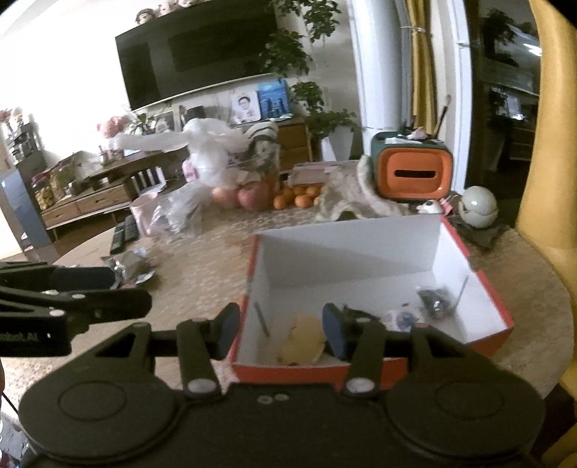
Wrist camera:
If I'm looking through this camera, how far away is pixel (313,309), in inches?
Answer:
15.1 in.
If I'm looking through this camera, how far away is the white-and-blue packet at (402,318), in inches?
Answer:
11.2 in.
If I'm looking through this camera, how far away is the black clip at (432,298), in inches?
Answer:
12.4 in.
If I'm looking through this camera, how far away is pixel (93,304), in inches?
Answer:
4.4 in.
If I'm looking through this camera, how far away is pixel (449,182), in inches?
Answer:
20.3 in.
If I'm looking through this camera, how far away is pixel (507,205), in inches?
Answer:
58.0 in.
